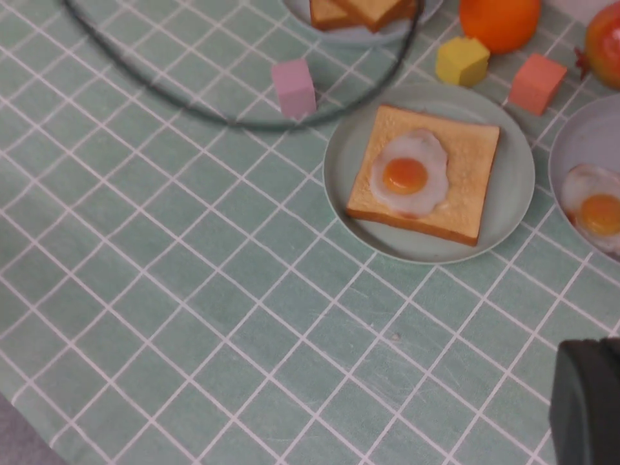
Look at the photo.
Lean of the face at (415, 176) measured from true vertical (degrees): 80°
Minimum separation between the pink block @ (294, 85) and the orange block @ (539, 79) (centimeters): 18.6 cm
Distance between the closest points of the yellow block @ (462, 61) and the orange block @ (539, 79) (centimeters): 3.0 cm
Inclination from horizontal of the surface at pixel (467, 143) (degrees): 4°
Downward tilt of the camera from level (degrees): 63°
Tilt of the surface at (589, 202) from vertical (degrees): 78°
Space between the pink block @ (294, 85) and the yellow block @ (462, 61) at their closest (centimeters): 12.1 cm
